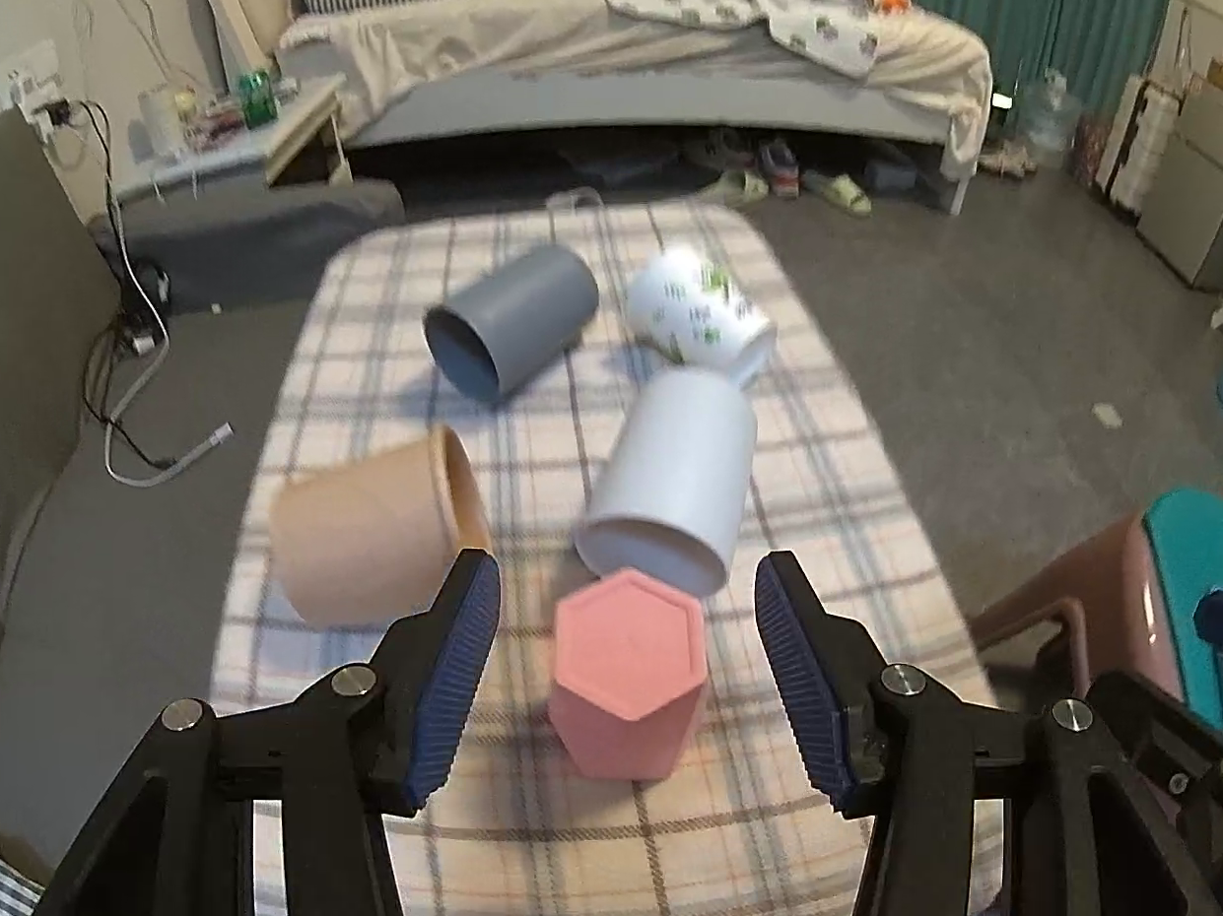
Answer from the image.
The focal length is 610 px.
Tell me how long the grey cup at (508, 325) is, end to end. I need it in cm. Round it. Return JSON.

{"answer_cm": 12}

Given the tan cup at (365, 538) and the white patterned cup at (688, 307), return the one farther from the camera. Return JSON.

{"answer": "white patterned cup"}

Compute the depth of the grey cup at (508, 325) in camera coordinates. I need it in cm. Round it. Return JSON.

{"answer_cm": 35}

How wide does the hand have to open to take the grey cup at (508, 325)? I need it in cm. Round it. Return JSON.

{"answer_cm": 7}

